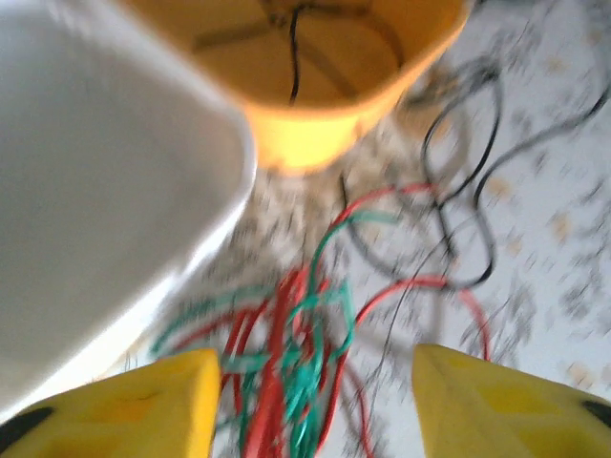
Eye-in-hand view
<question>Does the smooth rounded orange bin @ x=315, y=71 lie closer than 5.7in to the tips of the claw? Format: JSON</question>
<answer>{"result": false}</answer>
